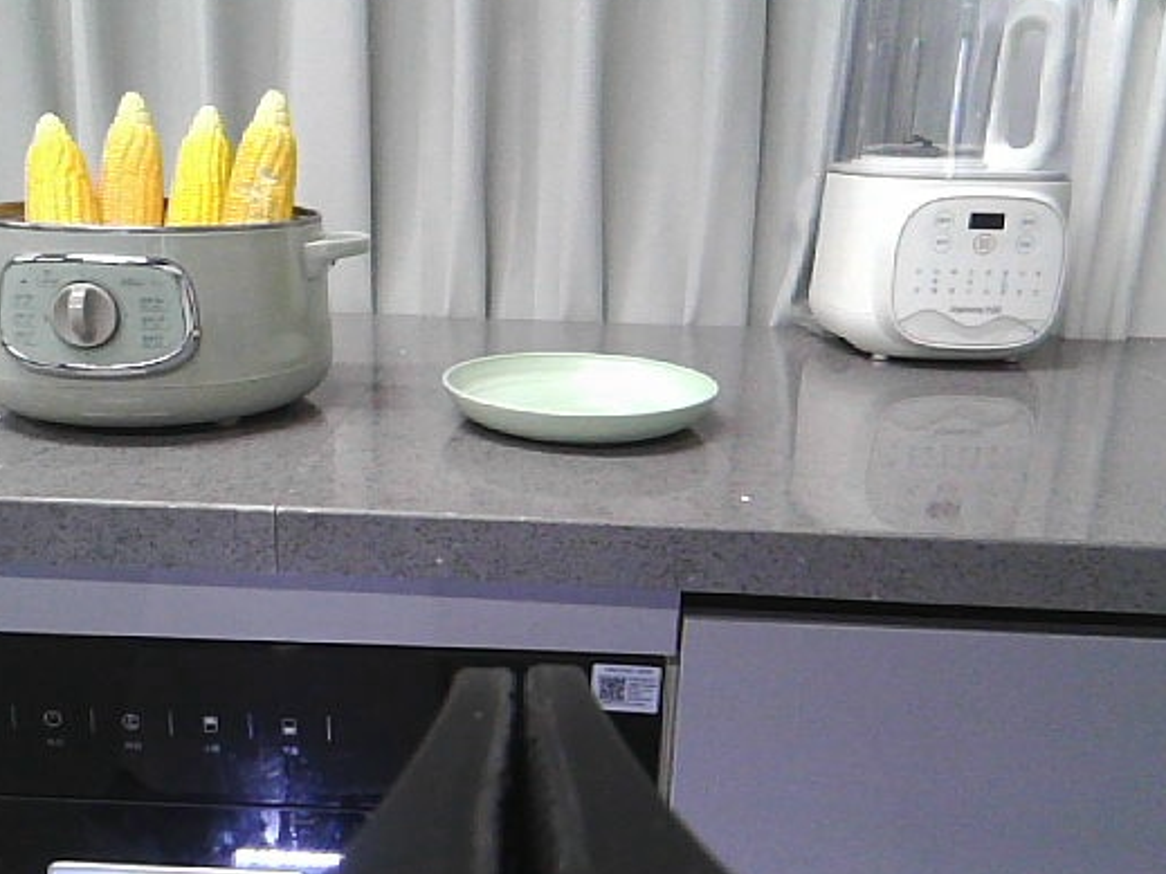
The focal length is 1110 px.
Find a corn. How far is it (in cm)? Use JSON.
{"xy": [57, 169], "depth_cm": 78.2}
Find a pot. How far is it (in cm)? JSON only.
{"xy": [97, 326], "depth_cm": 66.0}
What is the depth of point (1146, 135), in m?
1.141
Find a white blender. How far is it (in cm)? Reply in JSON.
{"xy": [940, 246], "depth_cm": 97.2}
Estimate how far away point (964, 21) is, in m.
1.054
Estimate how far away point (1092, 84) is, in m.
1.141
